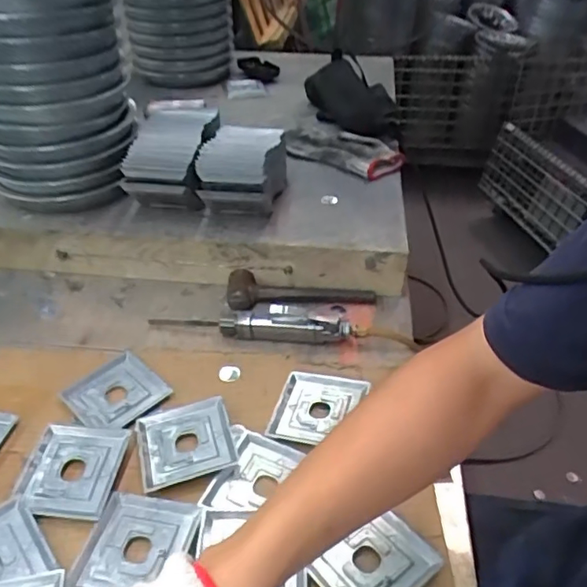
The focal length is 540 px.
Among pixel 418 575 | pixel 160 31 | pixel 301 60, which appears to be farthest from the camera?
pixel 301 60

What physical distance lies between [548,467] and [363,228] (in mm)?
875

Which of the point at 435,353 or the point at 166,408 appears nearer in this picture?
the point at 435,353

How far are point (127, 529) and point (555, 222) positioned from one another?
1549mm

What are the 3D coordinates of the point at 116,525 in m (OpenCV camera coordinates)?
(-0.151, 0.199, 0.467)

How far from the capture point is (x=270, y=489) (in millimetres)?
497

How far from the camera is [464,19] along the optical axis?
2.010 metres

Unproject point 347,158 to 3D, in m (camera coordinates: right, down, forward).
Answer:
(0.081, -0.202, 0.816)

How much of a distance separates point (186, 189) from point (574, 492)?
1.124 meters

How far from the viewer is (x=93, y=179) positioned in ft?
2.374

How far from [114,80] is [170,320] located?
31.5 cm

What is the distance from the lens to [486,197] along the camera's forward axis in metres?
1.966

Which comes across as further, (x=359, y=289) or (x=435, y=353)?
(x=359, y=289)

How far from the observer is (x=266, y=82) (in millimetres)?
1056

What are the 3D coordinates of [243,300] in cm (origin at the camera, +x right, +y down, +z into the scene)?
(-6.2, 0.9, 67.5)

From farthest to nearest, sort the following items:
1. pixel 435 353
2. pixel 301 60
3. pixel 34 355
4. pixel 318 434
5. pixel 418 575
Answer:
1. pixel 301 60
2. pixel 34 355
3. pixel 318 434
4. pixel 418 575
5. pixel 435 353

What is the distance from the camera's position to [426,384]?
364 mm

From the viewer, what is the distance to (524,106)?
179.6 cm

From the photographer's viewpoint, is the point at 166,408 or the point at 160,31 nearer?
the point at 166,408

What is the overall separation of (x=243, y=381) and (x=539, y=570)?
0.326 metres

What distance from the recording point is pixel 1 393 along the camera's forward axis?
0.583 metres

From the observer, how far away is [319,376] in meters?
0.589

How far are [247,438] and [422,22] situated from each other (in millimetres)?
1730
